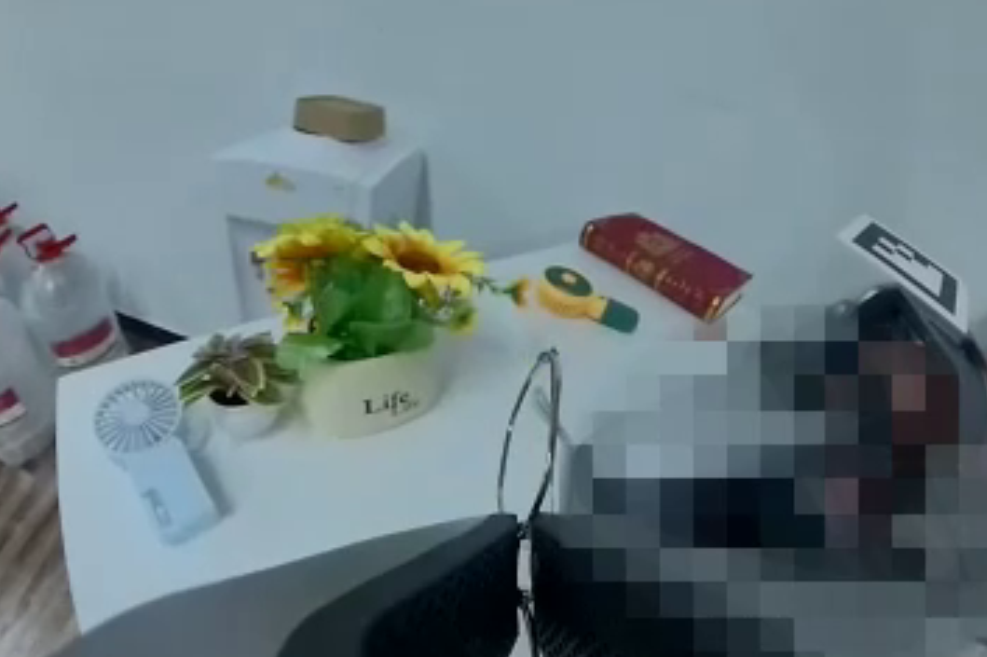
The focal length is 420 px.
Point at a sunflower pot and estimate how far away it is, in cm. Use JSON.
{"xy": [350, 398], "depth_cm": 31.2}
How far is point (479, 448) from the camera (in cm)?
35.5
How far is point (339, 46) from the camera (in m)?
0.755
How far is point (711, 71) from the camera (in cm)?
73.1
